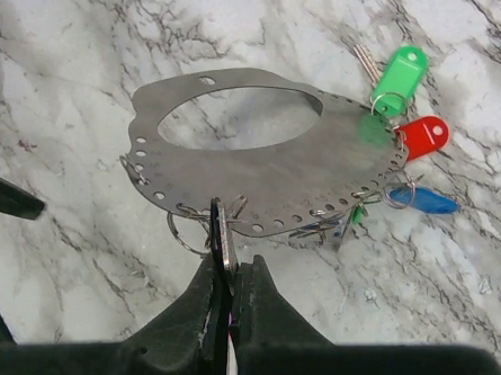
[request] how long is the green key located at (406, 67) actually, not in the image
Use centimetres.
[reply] approximately 4.7 cm
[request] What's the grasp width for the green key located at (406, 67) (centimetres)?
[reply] approximately 2.1 cm
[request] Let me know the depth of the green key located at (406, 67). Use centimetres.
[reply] approximately 27.0 cm
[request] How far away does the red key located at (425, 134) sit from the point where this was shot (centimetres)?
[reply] approximately 26.3 cm
